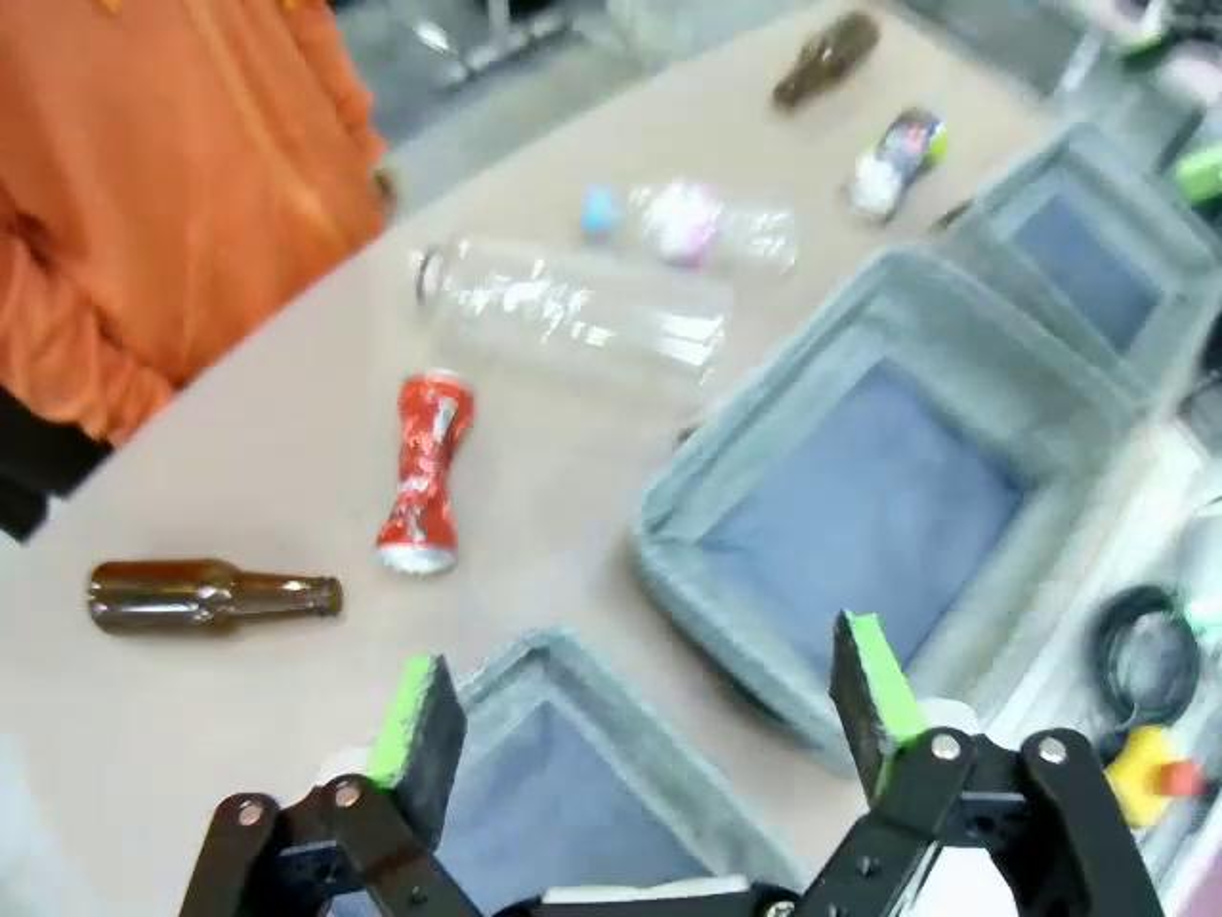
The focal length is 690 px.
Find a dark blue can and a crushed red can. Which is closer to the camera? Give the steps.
Dark blue can: at (900, 159), depth ≈ 53.6 cm
Crushed red can: at (424, 472), depth ≈ 42.4 cm
Compare the depths: 42.4 < 53.6
Answer: crushed red can
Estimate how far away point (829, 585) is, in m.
0.440
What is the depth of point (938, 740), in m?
0.094
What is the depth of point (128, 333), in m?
0.500
